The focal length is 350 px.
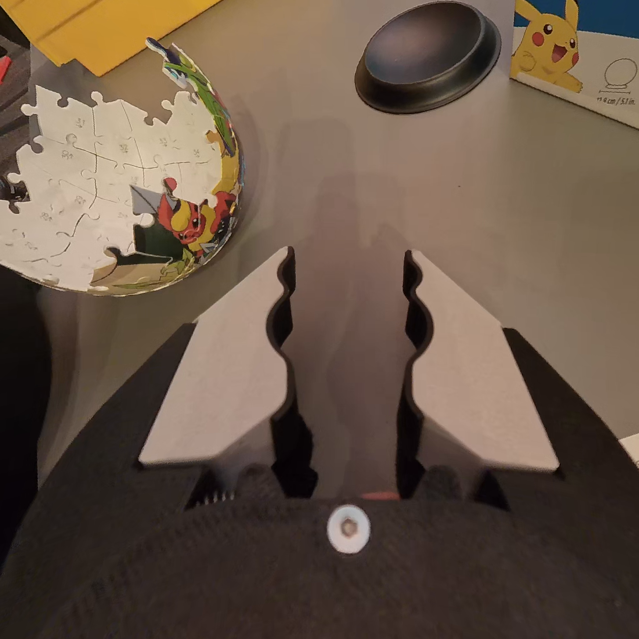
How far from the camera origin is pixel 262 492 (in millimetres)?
61

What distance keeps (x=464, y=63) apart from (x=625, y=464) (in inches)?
8.37

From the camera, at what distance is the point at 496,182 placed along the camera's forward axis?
16.5cm

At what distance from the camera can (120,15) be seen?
1.077 ft

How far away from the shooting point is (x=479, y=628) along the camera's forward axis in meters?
0.044

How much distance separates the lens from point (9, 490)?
214 mm

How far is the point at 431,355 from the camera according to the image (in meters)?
0.083

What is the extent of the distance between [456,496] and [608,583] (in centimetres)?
2.1

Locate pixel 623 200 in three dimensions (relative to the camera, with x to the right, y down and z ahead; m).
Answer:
(0.133, -0.053, 0.139)

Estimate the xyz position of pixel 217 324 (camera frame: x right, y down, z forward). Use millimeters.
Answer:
(-26, 0, 95)

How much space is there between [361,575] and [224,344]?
56 millimetres

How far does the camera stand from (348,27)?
0.817 ft

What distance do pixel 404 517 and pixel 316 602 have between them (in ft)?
0.050

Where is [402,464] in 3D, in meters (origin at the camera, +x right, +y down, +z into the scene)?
(0.034, 0.056, 0.145)

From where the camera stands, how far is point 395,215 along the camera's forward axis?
0.182 meters

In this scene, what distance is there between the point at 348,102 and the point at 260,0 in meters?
0.195

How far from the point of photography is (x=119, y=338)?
233 millimetres

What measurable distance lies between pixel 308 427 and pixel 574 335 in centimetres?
11.8
